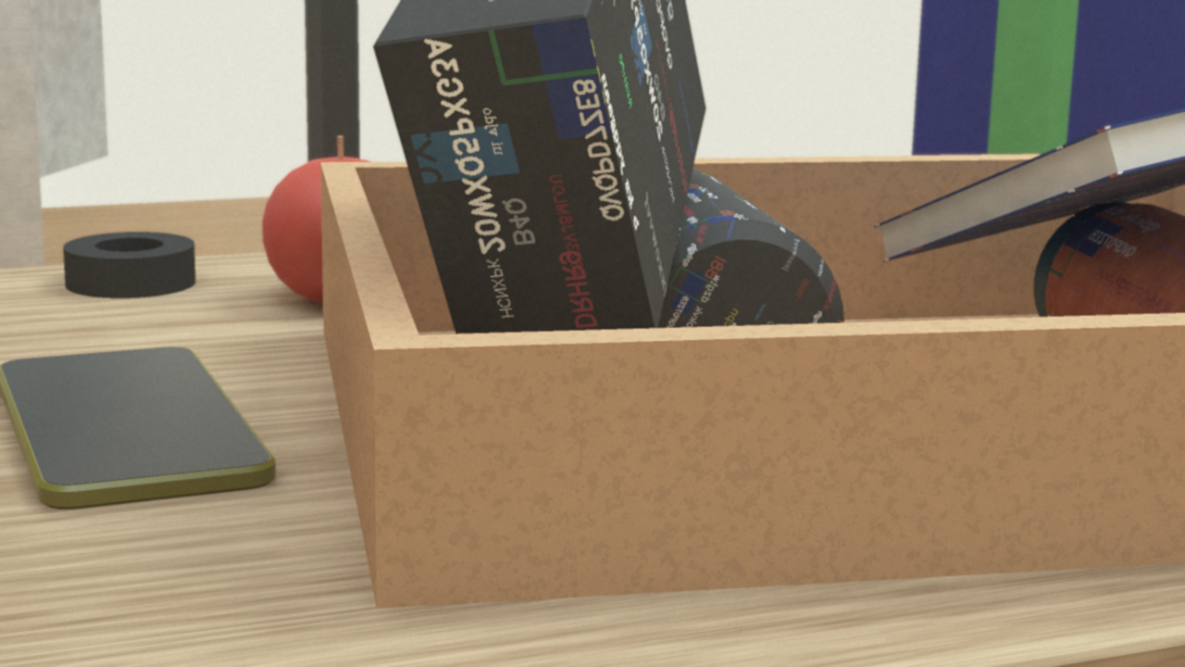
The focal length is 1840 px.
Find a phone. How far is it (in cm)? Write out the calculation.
Position in the image: (129, 428)
Opposite edges: (17, 437), (240, 412)
Size in the image = sqrt((240 - 17)**2 + (437 - 412)**2) = 224 px
Actual size ~ 7.7 cm
Distance from the camera = focal length * actual size / size in the image = 1840 * 7.7 / 224 = 63.2 cm
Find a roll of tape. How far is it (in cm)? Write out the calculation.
Position in the image: (129, 264)
Opposite edges: (64, 264), (194, 264)
Size in the image = 194 - 64 = 130 px
Actual size ~ 5.9 cm
Distance from the camera = focal length * actual size / size in the image = 1840 * 5.9 / 130 = 83.5 cm
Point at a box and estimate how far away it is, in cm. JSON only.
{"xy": [547, 153], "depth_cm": 55.2}
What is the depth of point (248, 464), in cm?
60.4
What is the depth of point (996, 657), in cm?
49.1
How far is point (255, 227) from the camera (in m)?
4.79
